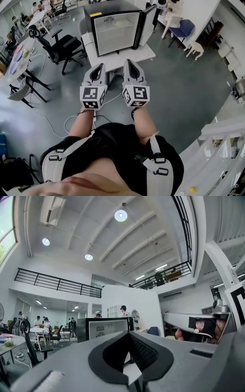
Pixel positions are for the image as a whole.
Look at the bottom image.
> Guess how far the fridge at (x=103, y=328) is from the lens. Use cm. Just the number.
67.1
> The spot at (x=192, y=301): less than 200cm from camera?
nope
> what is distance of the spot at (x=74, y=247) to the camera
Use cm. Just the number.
387.2
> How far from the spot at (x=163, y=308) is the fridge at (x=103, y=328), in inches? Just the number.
167.4
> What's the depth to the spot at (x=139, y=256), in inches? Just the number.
207.8
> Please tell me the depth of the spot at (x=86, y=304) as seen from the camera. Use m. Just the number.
4.369
